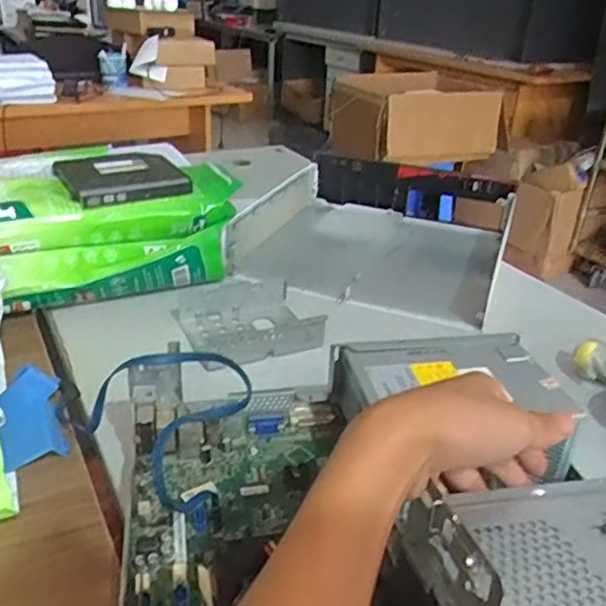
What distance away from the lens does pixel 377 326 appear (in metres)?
0.748

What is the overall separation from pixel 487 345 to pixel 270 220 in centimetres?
47.1

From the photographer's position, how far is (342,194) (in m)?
1.053

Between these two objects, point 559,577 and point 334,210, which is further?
point 334,210

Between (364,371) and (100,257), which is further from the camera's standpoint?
(100,257)

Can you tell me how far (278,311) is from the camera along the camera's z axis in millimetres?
712

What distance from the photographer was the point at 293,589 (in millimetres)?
217

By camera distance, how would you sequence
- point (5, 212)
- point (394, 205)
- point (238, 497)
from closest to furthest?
point (238, 497)
point (5, 212)
point (394, 205)

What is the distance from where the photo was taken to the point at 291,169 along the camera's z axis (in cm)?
124.5

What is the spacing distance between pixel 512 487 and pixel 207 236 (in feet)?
1.663

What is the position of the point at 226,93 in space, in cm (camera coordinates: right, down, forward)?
(-26.3, -72.3, 211.2)

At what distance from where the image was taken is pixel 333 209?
1.062 m

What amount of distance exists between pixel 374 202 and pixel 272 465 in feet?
2.173

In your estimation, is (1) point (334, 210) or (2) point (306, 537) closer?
(2) point (306, 537)

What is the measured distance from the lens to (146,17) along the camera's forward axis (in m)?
2.258

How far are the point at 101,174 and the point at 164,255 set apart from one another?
137mm

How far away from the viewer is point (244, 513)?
43.9 cm

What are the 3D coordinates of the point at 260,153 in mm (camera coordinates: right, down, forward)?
(-87, -310, 1268)

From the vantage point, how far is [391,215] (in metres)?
1.035

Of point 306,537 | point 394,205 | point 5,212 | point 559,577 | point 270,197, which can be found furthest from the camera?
point 394,205

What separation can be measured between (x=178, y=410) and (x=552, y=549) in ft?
0.952

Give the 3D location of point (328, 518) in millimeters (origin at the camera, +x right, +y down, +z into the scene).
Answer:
(10, 84, 239)

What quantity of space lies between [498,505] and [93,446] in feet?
1.104
